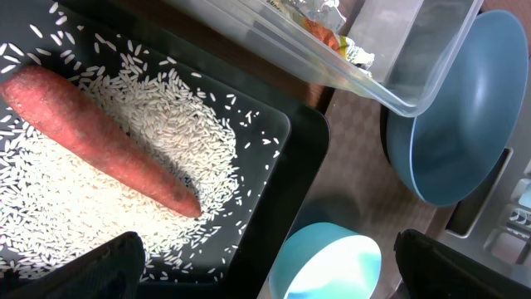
Where is the carrot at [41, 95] left-right relative to the gripper fingers, and how far, in cm? left 10.5 centimeters
How far forward, along the gripper's axis, is the carrot from the tips of the jaws, in cm? roughly 5.3 centimeters
